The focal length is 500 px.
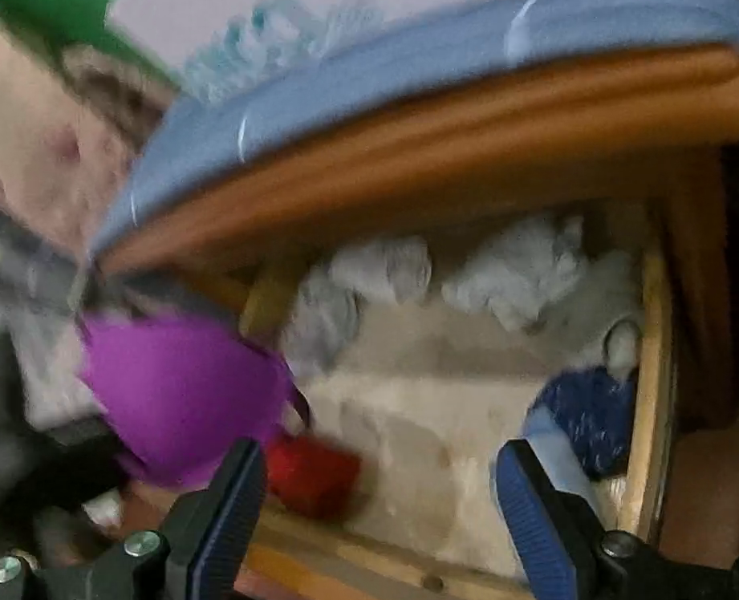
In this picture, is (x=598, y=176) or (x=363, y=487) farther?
(x=363, y=487)

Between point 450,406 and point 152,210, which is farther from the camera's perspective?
point 450,406

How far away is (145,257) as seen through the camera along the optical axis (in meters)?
0.321

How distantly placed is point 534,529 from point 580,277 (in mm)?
242

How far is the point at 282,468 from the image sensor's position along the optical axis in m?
0.370

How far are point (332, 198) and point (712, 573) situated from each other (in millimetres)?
180

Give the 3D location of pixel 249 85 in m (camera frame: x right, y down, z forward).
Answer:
(-0.081, -0.144, 0.303)

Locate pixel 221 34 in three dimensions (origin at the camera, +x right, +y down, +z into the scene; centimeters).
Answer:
(-9.0, -16.0, 25.7)

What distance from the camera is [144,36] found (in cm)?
28.7

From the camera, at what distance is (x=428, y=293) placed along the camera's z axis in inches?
16.61

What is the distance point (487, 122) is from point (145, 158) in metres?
0.363

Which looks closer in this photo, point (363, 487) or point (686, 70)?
point (686, 70)

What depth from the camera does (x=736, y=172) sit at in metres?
0.165

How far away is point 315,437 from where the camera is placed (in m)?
0.428

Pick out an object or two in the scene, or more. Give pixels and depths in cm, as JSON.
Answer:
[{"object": "dark blue garment", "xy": [581, 411], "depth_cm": 25.0}, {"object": "blue checked cloth", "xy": [669, 26], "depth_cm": 9.9}]

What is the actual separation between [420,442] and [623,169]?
10.04 inches

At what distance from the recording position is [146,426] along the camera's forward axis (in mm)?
216

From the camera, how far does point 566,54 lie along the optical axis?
11.8 centimetres
